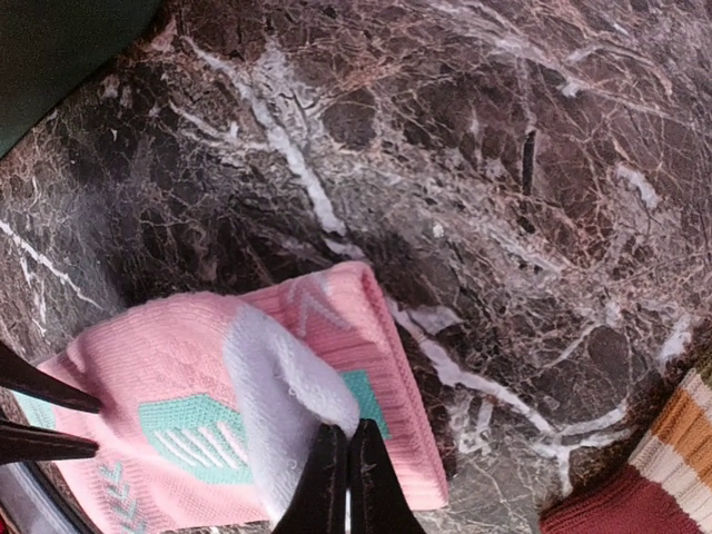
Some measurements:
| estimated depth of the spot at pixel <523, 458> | 4 inches |
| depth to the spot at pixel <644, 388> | 3 inches |
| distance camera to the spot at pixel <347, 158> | 4 inches |
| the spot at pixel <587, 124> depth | 3 inches |
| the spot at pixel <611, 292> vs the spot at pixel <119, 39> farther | the spot at pixel <119, 39> |
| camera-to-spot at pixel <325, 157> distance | 4 inches |
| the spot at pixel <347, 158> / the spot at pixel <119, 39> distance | 4 inches |
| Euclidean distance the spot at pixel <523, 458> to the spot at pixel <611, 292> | 2 inches |
